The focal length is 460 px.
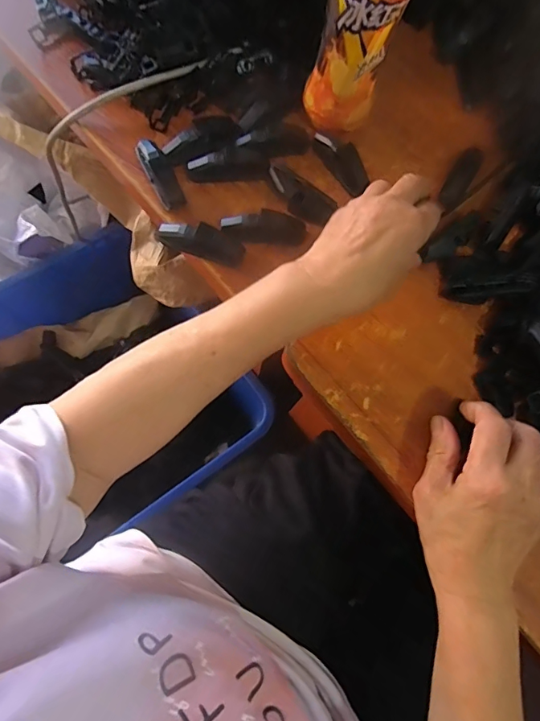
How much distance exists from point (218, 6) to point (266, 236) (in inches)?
9.04

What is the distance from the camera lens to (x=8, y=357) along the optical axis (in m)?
0.775

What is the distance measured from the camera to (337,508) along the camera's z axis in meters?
0.419

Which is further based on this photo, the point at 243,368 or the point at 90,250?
the point at 90,250

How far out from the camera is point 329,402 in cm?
36.8

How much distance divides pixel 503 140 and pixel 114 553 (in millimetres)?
551

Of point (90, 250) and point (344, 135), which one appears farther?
point (90, 250)

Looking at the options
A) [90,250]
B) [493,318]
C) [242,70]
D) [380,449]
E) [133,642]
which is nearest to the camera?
[133,642]

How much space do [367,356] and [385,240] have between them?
0.101 m

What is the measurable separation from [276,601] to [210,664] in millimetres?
128

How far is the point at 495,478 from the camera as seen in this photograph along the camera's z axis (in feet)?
0.979

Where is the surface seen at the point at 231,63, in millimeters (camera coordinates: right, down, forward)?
(-38, -288, 442)

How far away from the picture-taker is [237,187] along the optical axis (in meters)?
0.423

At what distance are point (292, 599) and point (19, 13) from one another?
2.091ft

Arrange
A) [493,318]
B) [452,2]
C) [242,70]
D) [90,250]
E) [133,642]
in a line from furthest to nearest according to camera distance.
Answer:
[90,250], [452,2], [242,70], [493,318], [133,642]

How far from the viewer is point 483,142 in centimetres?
46.2

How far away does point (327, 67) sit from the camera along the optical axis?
1.289 ft

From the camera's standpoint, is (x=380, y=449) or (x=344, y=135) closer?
(x=380, y=449)

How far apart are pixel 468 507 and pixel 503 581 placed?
0.057 m

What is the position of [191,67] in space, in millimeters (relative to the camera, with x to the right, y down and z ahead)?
(-75, -281, 438)

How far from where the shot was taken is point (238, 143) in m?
0.421

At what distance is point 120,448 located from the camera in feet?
1.018

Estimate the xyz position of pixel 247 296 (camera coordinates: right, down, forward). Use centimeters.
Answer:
(-1.6, -4.6, 32.7)
